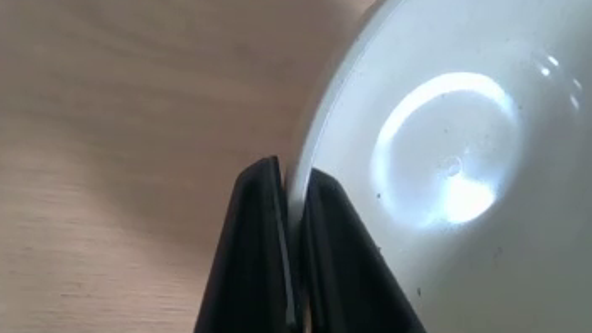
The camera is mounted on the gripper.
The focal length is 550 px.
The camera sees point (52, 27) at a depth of 18 cm.
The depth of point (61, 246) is 18 cm.
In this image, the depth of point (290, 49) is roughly 23 cm.
